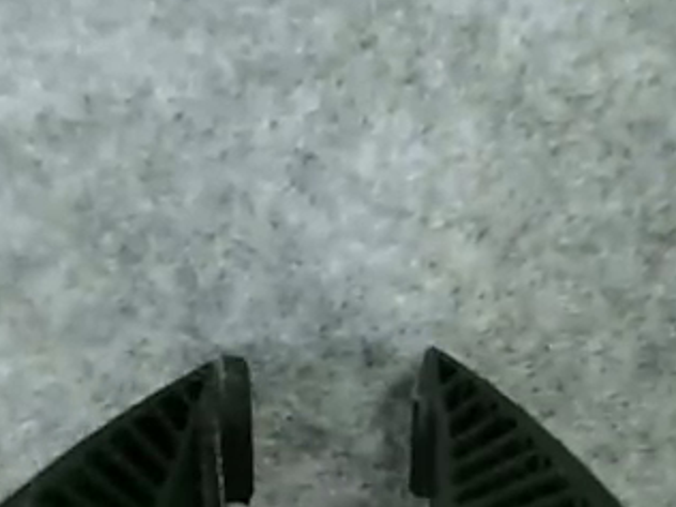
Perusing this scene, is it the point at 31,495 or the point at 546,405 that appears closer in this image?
the point at 31,495

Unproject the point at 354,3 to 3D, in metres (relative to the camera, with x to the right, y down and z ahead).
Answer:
(0.002, -0.028, 0.110)

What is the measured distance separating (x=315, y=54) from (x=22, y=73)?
0.033 metres

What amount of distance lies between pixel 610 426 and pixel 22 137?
0.085 metres

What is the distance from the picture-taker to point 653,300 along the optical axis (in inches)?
5.05

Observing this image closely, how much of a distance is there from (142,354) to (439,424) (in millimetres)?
38

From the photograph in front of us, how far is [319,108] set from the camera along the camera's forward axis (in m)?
0.113

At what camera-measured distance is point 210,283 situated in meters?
0.119

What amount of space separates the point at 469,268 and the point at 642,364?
0.028m

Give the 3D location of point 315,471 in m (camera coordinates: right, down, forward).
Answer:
(-0.003, 0.029, 0.130)

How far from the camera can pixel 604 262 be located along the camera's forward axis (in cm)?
12.6

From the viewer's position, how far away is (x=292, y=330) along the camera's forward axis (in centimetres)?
12.2

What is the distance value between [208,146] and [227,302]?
20 millimetres

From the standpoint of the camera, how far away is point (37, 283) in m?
0.116

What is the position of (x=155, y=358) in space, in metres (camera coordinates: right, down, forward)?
(-0.023, 0.013, 0.121)

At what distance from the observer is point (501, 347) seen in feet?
0.419

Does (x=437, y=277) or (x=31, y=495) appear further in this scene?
(x=437, y=277)

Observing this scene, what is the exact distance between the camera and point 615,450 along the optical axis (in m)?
0.135

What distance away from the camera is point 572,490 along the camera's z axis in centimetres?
10.0

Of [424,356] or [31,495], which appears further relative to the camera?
[424,356]
